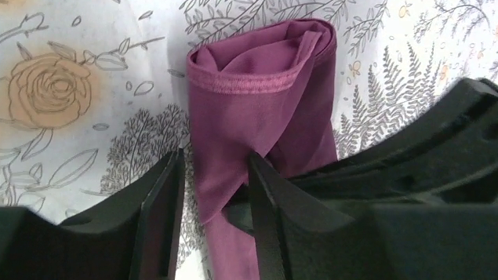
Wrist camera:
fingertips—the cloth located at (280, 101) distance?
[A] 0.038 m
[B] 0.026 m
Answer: [A]
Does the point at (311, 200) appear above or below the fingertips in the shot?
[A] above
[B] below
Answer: [B]
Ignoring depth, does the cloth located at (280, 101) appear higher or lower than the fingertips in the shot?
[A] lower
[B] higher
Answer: [B]
